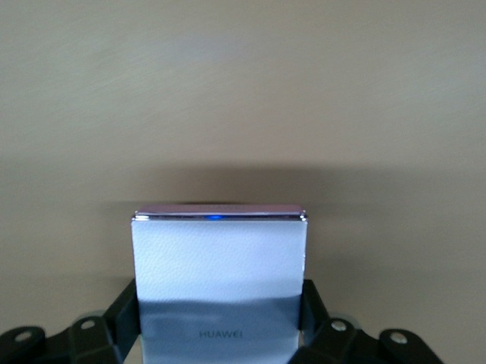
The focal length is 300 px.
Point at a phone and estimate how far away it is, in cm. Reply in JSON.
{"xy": [220, 267], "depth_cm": 12.7}
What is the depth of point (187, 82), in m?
0.153
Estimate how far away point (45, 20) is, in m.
0.143
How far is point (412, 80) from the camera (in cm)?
16.4
